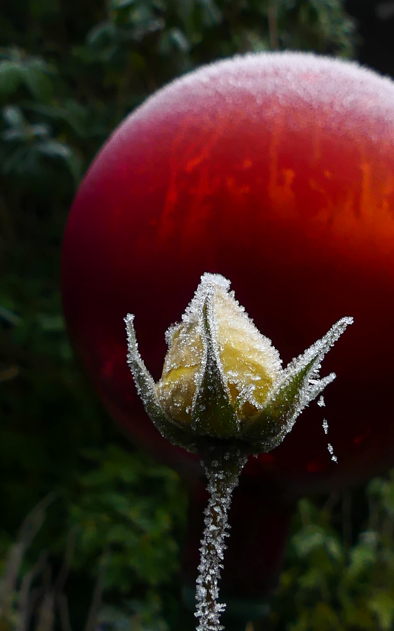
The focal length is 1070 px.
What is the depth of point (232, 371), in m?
0.188
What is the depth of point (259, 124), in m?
0.253
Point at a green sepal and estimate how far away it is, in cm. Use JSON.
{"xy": [212, 387], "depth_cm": 18.5}
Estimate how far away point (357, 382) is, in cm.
24.6
